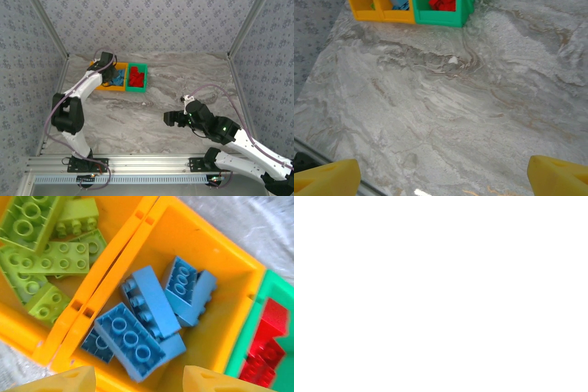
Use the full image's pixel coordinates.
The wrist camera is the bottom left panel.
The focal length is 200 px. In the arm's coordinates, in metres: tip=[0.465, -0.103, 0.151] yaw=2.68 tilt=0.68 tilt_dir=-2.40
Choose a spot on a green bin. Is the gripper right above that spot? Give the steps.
Green bin: at (269, 283)
Going straight down, the gripper lands at: (109, 358)
Gap right in the image ≈ 0.139 m
Gap up in the image ≈ 0.069 m
Image right, in the arm's axes = (cos(yaw), sin(yaw)) = (cos(2.68), sin(2.68)) = (-0.895, 0.445)
Image up, in the arm's axes = (-sin(yaw), cos(yaw)) = (-0.445, -0.895)
Move = gap right × image right + gap up × image up = 0.139 × (-0.895, 0.445) + 0.069 × (-0.445, -0.895) = (-0.155, 0.000) m
Goal = tip + move = (0.465, -0.103) + (-0.155, 0.000) = (0.310, -0.103) m
Distance to move = √((-0.155)² + 0.000²) = 0.155 m
Lined up (within 0.02 m)? 0.155 ≥ 0.02, so no
